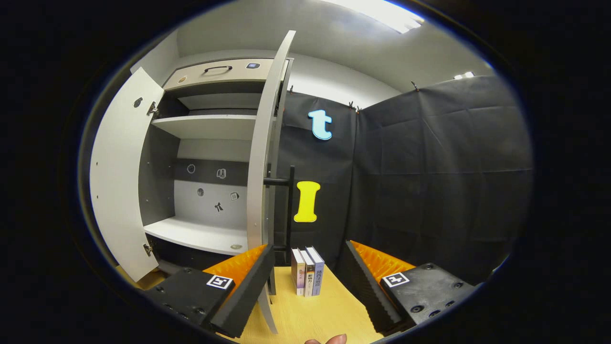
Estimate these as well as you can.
What's the camera depth reading for the surface at <389, 149> (inches)? Format: JSON -> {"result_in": 33.4}
how far away is the surface at <350, 143> from the camera in this shot
In inches, please. Format: JSON -> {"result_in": 45.9}
The surface at <399, 85> farther than the surface at <401, 144> by (inches)? Format: JSON -> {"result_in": 32.5}
At what distance from the camera does the surface at <381, 221> appear (inches)? Format: JSON -> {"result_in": 32.5}
